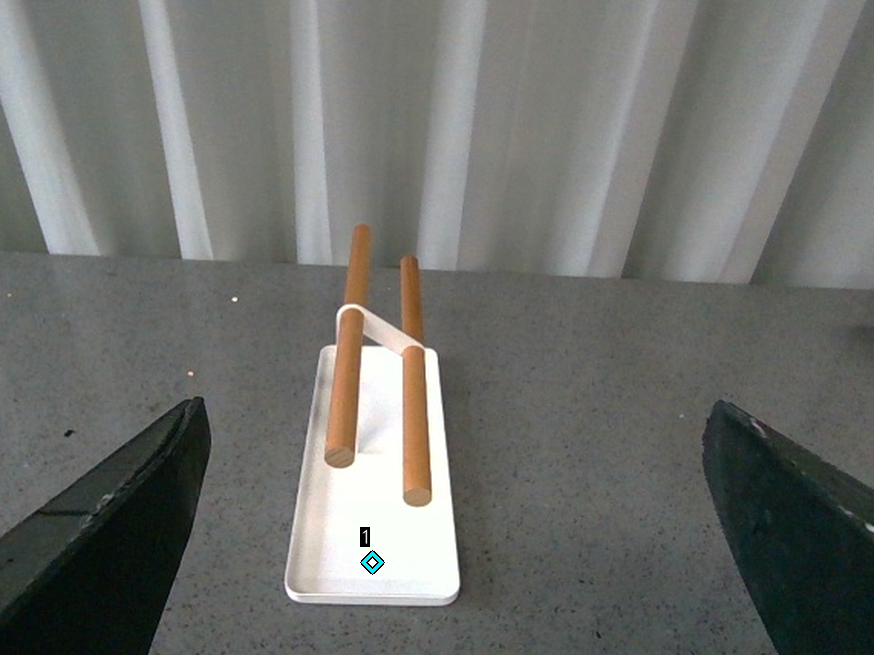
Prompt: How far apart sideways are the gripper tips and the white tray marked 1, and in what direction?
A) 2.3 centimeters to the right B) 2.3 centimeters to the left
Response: B

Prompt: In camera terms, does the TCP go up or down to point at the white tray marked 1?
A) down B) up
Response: A

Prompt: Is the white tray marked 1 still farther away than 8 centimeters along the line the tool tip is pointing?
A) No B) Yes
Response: B

